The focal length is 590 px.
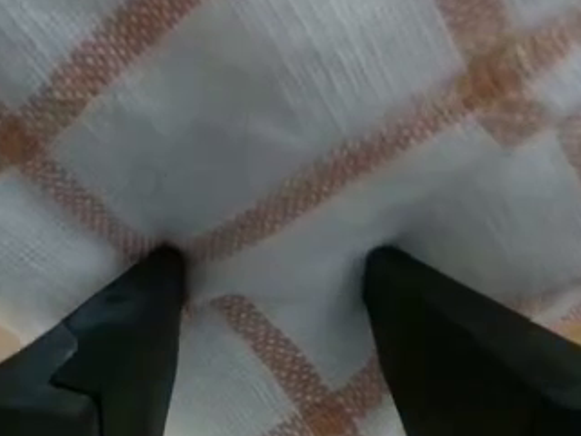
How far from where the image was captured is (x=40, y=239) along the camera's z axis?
106 mm

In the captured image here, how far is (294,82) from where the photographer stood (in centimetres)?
9.4

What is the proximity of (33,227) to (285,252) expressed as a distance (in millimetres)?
47

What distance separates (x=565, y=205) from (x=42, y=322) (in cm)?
9.8

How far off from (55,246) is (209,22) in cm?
5.1

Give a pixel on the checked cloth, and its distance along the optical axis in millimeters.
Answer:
[259, 228], 104 millimeters

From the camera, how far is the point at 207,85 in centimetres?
9.5

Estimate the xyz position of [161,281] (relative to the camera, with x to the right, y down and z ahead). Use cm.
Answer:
(-2.0, 1.0, 8.8)

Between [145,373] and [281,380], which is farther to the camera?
[281,380]

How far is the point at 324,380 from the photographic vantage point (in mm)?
115

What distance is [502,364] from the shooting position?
2.76 inches

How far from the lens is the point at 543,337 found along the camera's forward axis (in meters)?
0.077

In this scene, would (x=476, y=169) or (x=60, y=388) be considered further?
(x=476, y=169)

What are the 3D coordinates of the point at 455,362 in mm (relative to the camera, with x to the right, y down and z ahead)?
(21, 19, 80)

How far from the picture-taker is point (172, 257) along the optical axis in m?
0.099

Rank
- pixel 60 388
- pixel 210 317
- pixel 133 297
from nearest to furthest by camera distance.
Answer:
pixel 60 388 < pixel 133 297 < pixel 210 317

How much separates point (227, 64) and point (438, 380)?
0.186 feet

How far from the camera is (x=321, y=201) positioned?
102mm
